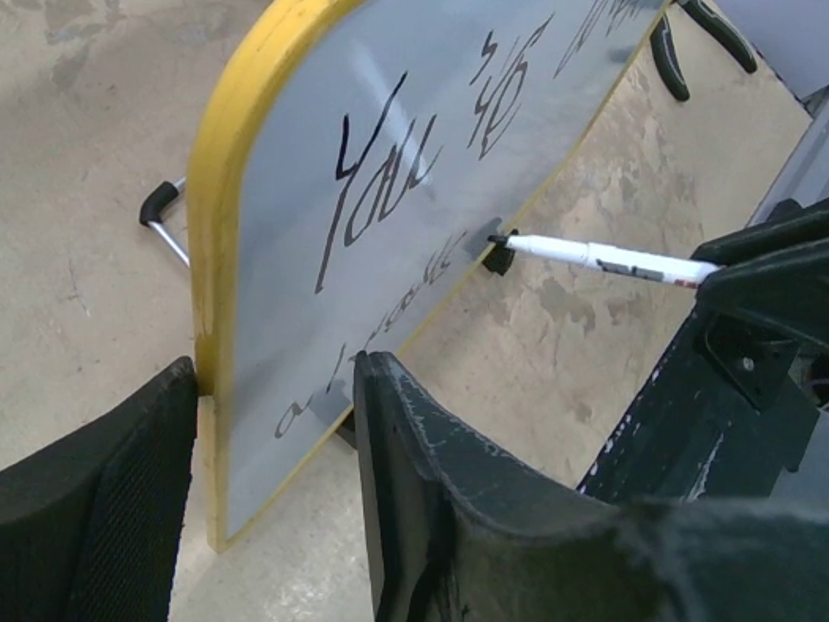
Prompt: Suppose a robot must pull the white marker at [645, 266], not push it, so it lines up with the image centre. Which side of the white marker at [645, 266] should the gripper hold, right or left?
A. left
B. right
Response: A

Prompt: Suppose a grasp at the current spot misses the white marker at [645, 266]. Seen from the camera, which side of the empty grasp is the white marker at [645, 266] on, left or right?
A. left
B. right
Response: B

